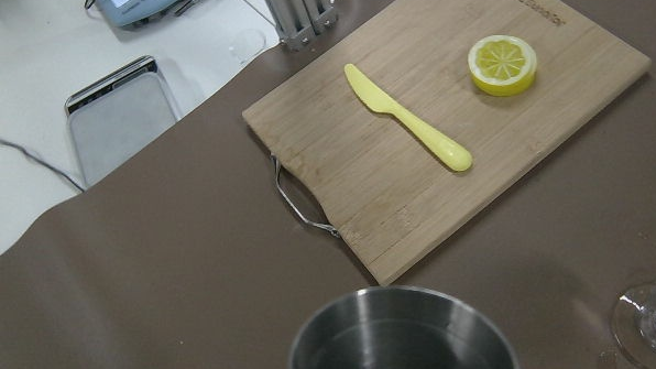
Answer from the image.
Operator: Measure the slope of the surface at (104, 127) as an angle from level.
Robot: Roughly 15 degrees
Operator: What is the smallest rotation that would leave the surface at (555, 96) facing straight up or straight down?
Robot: Roughly 3 degrees
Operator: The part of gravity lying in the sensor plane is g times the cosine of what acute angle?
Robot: Roughly 60 degrees
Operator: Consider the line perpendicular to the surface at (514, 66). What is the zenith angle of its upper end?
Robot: Roughly 10 degrees
